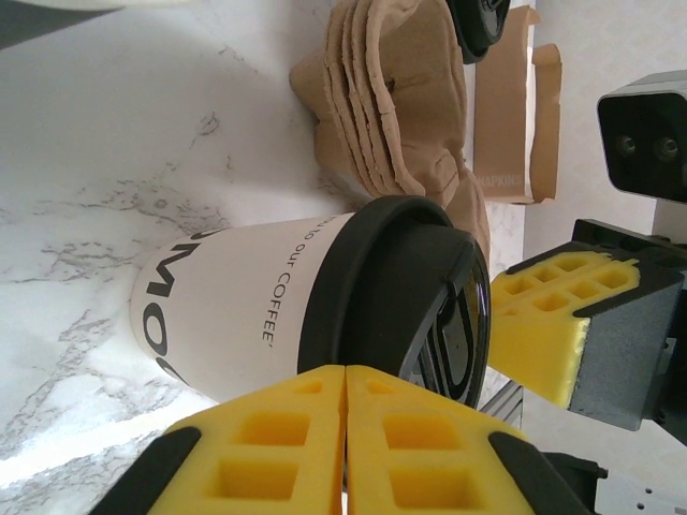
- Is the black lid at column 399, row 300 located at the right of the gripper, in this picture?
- yes
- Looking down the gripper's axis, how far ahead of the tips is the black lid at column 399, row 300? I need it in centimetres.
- About 1.2 centimetres, forward only.
